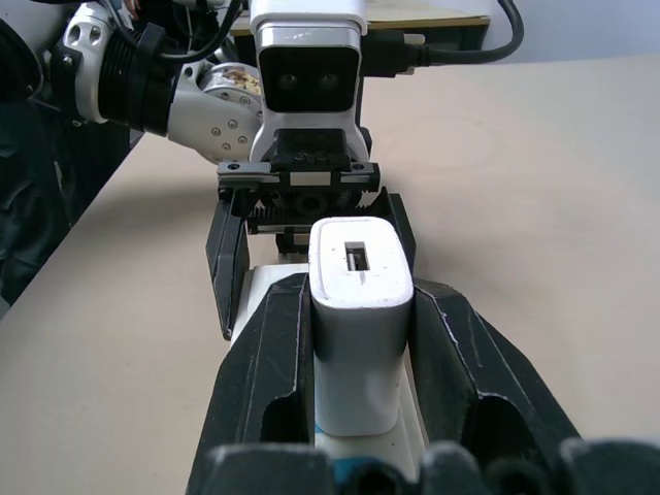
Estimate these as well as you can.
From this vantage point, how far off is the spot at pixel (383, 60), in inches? around 6.5 inches
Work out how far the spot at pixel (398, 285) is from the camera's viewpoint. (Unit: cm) around 8.4 centimetres
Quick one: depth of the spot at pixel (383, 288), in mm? around 83 millimetres
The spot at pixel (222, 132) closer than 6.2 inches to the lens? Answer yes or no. no
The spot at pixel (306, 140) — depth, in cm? around 18.0 centimetres
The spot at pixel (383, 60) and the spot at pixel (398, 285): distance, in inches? around 4.6 inches
